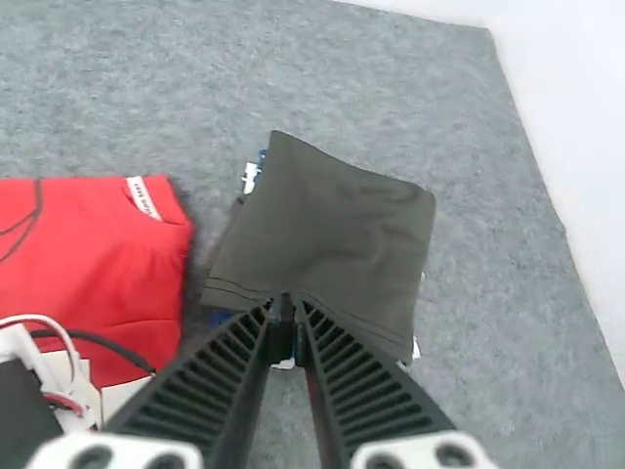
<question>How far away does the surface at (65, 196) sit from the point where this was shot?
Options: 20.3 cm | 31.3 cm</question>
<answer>31.3 cm</answer>
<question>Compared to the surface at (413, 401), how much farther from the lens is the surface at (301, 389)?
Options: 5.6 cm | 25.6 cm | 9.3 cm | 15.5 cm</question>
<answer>25.6 cm</answer>
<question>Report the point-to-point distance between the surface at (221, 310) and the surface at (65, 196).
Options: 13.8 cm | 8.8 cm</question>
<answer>13.8 cm</answer>
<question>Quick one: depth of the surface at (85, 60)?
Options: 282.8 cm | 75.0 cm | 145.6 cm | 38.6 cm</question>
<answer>38.6 cm</answer>
